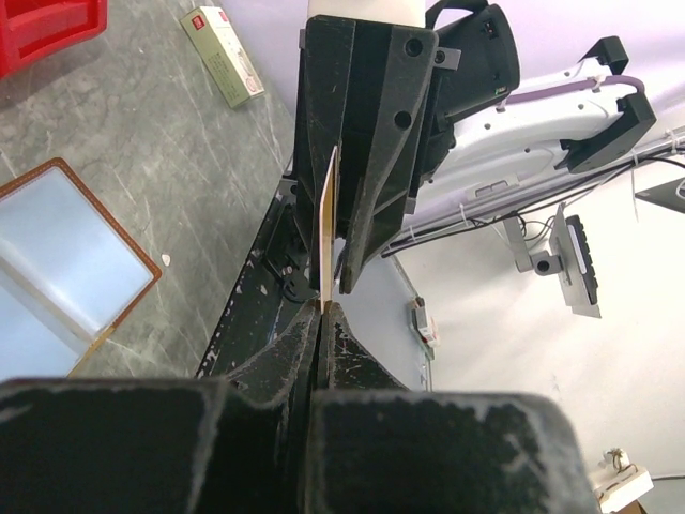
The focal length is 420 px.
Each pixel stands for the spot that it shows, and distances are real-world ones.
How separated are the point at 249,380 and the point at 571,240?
0.726 metres

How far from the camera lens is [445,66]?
207 millimetres

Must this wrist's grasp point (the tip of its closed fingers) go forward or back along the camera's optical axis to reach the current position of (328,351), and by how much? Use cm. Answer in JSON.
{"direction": "back", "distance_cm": 5.4}

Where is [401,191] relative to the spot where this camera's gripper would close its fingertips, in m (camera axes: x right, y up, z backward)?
(0.030, 0.054, -0.067)

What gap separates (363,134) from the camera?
19.1 cm

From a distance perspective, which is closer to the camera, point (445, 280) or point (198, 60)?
point (198, 60)

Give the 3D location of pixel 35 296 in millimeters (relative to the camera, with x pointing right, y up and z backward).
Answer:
(-173, -21, -235)

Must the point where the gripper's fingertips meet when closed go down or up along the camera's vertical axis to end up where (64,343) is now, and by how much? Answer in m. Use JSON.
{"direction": "down", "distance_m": 0.029}

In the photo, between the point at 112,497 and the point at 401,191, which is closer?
the point at 112,497

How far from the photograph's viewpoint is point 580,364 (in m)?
1.089

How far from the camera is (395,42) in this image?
0.605 feet

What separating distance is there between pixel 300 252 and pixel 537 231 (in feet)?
1.872

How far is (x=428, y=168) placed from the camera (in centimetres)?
35.9

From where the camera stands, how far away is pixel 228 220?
1.444ft

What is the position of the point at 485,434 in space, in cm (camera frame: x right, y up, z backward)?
(1.1, -1.3, -3.2)

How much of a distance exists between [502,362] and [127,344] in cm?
103.7

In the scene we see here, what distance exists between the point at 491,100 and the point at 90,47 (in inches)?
12.83

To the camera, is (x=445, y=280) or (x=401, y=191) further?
(x=445, y=280)

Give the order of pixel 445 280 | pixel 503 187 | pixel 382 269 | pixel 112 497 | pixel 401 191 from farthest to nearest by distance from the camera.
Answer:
pixel 445 280 → pixel 382 269 → pixel 503 187 → pixel 401 191 → pixel 112 497

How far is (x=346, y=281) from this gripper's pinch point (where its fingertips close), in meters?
0.023

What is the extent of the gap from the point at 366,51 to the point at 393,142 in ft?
0.144

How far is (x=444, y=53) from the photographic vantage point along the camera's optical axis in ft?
0.673

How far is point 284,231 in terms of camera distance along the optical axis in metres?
0.518

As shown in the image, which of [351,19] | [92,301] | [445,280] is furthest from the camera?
[445,280]

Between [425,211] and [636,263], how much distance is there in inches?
19.80

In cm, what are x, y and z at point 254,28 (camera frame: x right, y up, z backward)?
(-14.0, 37.1, -66.7)

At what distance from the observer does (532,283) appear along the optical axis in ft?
3.299
